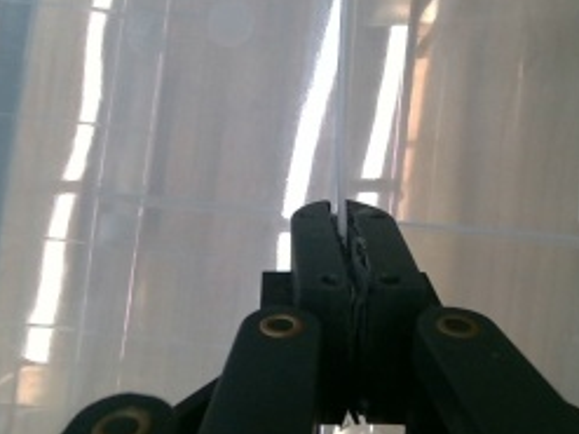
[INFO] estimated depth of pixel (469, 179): 28.1 centimeters
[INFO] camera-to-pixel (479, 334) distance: 7.2 centimeters
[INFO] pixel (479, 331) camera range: 7.2 centimeters
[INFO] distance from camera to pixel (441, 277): 27.6 centimeters
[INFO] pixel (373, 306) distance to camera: 8.1 centimeters
